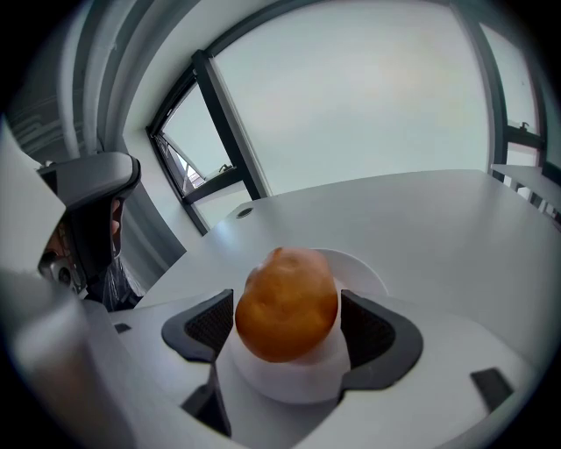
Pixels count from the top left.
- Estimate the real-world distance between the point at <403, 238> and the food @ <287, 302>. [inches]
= 6.3
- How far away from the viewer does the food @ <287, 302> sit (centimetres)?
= 5.6
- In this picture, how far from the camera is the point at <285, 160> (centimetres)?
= 71.3
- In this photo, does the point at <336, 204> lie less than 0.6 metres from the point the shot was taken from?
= yes
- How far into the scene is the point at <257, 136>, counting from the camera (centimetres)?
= 67.4
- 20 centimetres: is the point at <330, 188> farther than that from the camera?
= yes
